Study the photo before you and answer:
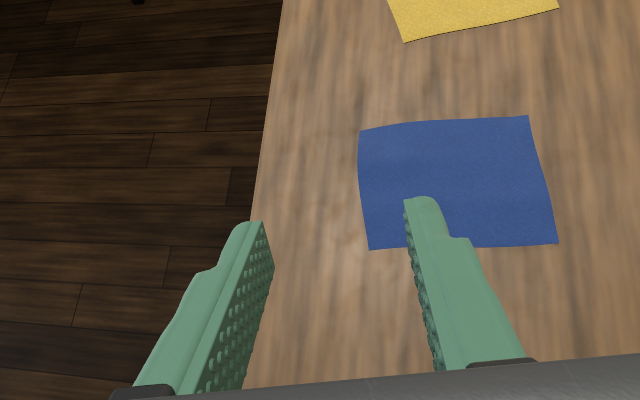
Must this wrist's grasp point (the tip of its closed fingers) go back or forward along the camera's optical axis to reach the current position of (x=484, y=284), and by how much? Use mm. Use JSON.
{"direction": "back", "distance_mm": 55}

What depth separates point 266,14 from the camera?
1.539 metres

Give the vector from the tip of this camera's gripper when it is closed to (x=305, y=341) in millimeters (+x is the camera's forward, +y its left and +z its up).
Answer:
(184, 17, -95)

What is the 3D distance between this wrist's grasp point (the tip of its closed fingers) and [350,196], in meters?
0.219

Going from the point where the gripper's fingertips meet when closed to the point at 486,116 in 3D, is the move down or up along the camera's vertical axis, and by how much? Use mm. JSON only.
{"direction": "up", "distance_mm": 82}

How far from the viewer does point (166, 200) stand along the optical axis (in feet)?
4.443

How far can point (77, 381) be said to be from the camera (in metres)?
1.208

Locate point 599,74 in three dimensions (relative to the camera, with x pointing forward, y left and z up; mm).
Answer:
(363, -229, 103)

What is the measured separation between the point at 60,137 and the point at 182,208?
57.8cm

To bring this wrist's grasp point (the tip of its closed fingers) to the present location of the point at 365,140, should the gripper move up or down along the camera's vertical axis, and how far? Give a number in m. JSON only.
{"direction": "up", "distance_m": 0.063}

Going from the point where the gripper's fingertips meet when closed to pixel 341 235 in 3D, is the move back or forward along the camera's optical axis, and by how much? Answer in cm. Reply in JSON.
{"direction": "forward", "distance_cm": 20.8}

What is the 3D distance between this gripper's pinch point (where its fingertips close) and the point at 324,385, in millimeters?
90

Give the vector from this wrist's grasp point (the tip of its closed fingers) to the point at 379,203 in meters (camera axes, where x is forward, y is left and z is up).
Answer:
(0.209, -0.043, 0.009)

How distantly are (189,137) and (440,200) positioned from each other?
3.947ft

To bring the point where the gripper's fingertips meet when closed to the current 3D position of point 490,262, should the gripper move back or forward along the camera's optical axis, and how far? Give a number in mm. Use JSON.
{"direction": "forward", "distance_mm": 176}

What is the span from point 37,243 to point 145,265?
0.400 metres

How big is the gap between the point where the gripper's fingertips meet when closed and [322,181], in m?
0.230

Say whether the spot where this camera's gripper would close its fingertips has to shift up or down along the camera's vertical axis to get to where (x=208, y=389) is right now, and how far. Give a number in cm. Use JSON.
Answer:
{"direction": "down", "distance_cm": 2.7}

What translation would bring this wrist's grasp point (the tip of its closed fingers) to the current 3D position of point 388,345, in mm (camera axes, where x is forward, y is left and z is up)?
(171, -44, -94)

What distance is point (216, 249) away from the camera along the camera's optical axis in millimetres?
1262
